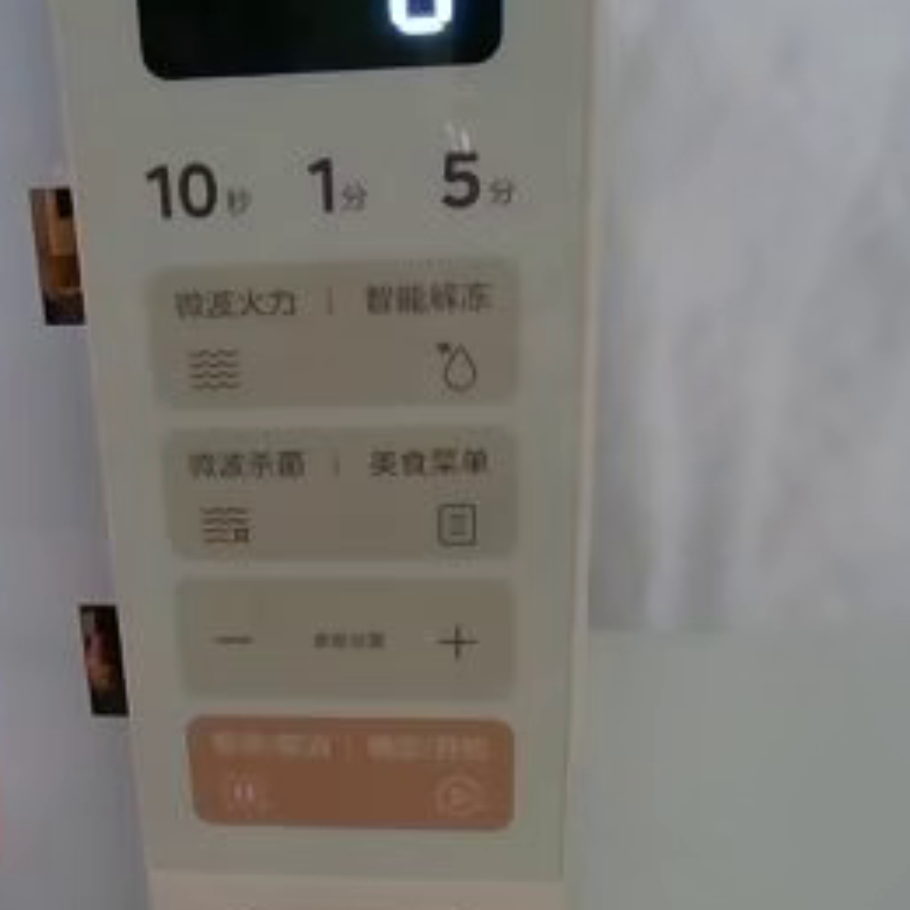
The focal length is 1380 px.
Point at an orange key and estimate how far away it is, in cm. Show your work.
Position in the image: (351, 775)
Opposite edges: (190, 771), (512, 775)
Size in pixels = sqrt((512 - 190)^2 + (775 - 771)^2) = 322 px
Real size: about 5.8 cm
Distance from the camera = focal length * real size / size in pixels = 1380 * 5.8 / 322 = 24.9 cm
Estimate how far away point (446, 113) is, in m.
0.200
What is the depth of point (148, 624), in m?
0.242
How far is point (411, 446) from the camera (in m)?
0.221
